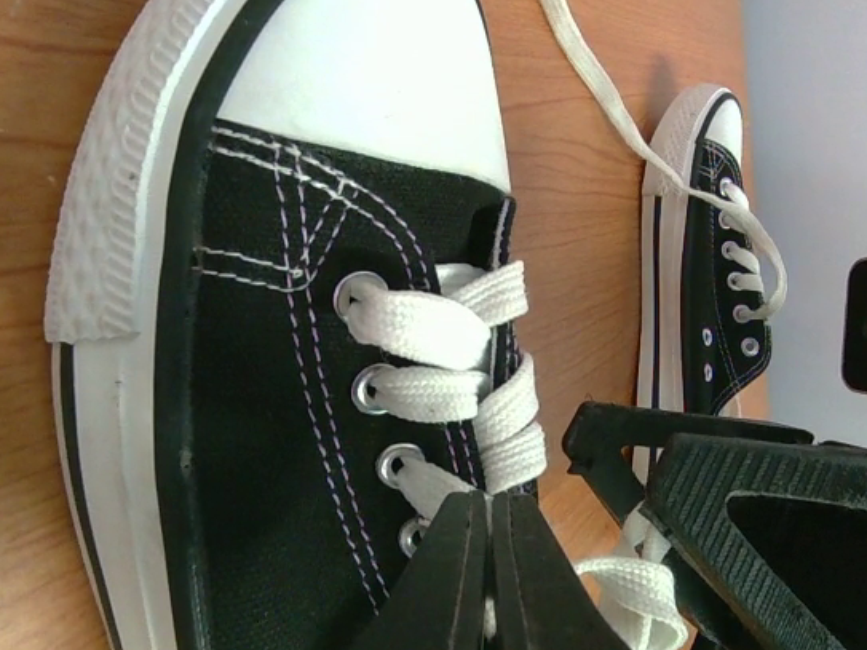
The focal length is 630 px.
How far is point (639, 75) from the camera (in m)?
0.335
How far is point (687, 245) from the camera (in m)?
0.312
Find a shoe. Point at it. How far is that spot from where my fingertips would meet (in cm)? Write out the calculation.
Where the fingertips would meet: at (490, 531), depth ≈ 9.5 cm
Shoe: at (288, 296), depth ≈ 9.9 cm
Ahead = object depth - fingertip depth = 9.9 - 9.5 = 0.4 cm
Right of the fingertips ≈ -3.2 cm
Down from the fingertips ≈ -3.6 cm
Distance = √(ahead² + right² + down²) = √(0.4² + (-3.2)² + (-3.6)²) = 4.8 cm
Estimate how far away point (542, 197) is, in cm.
24.0
